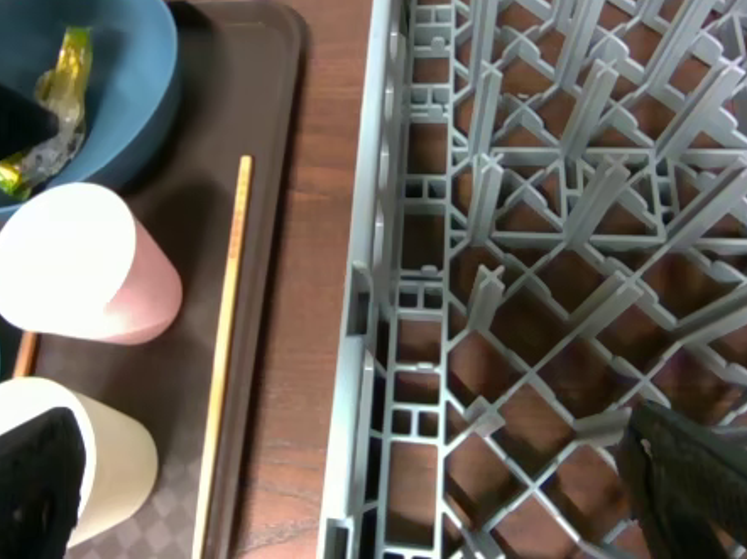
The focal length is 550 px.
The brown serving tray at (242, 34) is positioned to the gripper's left.
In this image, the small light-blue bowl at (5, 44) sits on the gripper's left.
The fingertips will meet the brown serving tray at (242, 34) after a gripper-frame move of 77 mm left, 49 mm up and 370 mm forward.
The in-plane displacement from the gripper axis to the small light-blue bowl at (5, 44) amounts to 254 mm left and 44 mm up.
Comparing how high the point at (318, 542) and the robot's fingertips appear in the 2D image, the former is lower.
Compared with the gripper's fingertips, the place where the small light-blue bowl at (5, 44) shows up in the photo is higher.
